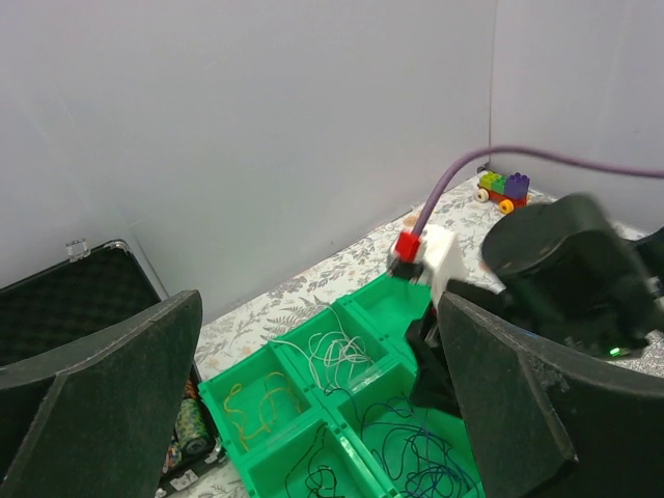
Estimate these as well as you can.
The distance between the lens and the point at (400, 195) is 35.3 inches.
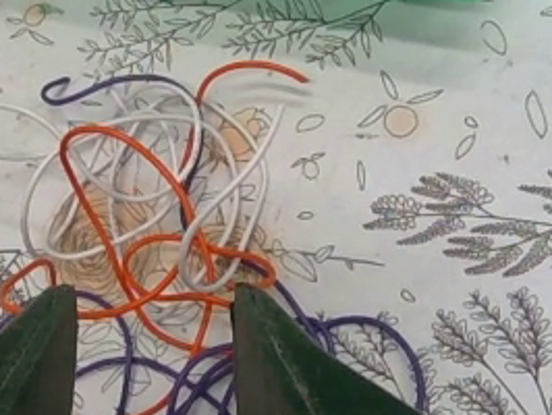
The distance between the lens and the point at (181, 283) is 9.5 inches.
